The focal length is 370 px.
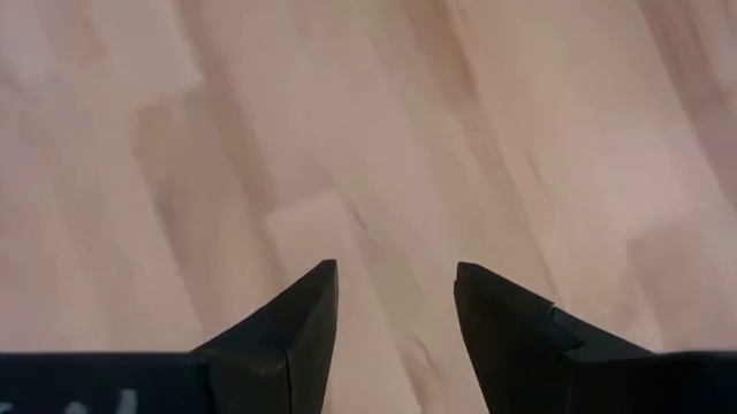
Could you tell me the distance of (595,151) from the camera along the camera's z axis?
0.692 ft

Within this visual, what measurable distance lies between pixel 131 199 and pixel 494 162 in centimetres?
19.6

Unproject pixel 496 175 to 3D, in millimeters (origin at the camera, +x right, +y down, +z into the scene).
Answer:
(71, -19, 207)

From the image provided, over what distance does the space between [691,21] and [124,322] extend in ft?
1.182

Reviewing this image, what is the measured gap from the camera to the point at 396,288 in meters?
0.200

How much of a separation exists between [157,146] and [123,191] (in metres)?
0.029

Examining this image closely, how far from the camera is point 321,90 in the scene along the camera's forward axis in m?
0.206

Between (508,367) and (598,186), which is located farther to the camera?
(598,186)

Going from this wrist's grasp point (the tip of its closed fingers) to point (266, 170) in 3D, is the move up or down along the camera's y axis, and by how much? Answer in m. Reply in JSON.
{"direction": "up", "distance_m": 0.039}

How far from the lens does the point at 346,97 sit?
20.6 centimetres

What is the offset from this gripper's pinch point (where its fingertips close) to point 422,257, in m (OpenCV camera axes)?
(0.019, 0.007, 0.092)

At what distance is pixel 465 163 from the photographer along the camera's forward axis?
207 mm

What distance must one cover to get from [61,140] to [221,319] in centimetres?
12.7

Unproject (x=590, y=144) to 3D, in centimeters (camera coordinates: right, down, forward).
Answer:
(12.6, -3.7, 21.1)

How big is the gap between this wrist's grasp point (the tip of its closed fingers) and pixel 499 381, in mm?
39

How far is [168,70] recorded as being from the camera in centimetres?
20.2

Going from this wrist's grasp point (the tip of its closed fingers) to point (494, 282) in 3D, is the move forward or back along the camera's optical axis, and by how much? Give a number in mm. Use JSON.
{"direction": "back", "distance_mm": 18}

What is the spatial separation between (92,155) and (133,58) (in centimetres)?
5.7

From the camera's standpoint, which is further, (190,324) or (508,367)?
(190,324)

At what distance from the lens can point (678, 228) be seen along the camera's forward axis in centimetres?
21.0

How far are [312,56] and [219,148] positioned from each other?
72 mm

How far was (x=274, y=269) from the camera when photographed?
197 millimetres

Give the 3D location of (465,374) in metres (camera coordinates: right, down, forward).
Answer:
(0.052, 0.088, 0.199)

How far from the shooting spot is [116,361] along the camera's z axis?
0.034 meters
